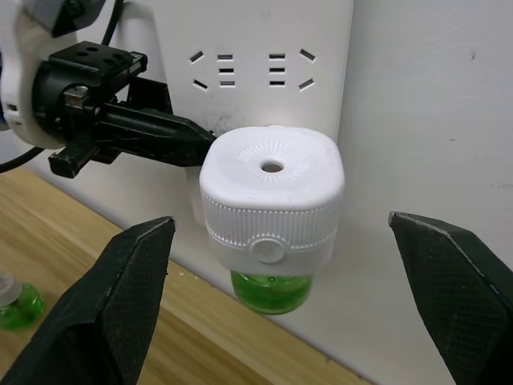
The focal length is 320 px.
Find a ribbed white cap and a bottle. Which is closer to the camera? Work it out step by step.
Ribbed white cap: at (271, 180), depth ≈ 11.0 cm
Bottle: at (22, 305), depth ≈ 32.6 cm
Compare the depths: 11.0 < 32.6
Answer: ribbed white cap
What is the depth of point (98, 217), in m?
0.472
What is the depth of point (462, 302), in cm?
6.8
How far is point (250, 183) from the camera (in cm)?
11.0
